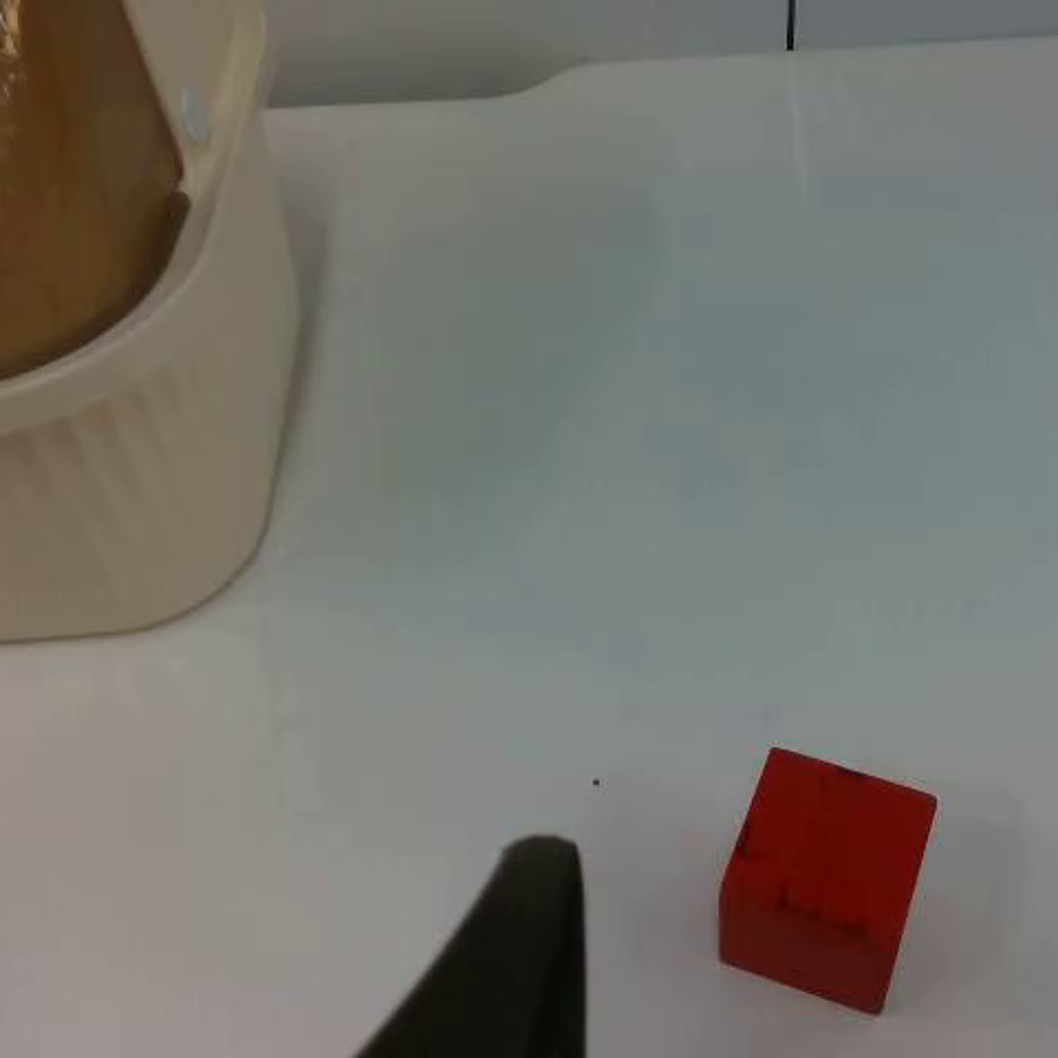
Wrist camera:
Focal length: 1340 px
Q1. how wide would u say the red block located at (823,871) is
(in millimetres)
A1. Something like 48 millimetres.

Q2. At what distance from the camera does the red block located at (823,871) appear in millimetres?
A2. Roughly 359 millimetres from the viewpoint.

